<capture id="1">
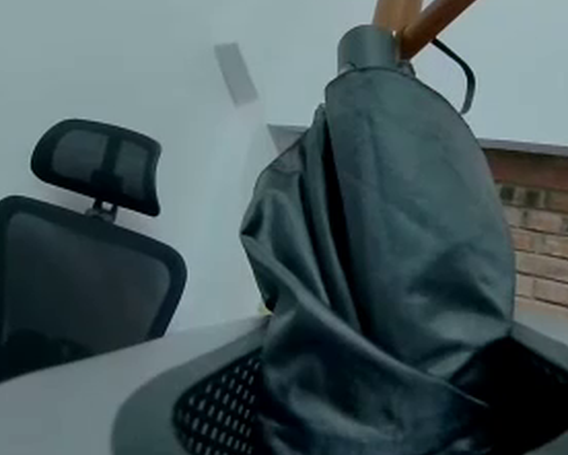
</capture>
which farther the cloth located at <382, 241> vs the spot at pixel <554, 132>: spot at pixel <554, 132>
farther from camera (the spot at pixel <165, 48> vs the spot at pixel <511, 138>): spot at pixel <165, 48>
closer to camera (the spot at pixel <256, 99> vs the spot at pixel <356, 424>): spot at pixel <356, 424>
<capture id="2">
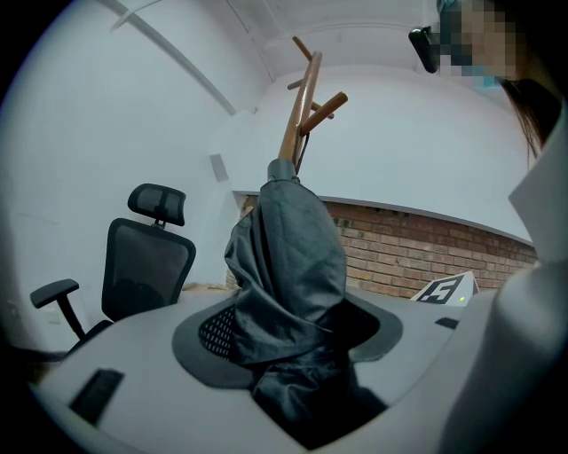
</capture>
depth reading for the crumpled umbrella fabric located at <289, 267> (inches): 3.1
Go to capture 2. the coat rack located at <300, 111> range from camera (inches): 7.4
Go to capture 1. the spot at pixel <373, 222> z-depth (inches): 3.2
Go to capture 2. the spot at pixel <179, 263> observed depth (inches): 21.0
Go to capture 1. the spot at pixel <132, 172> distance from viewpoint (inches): 27.6
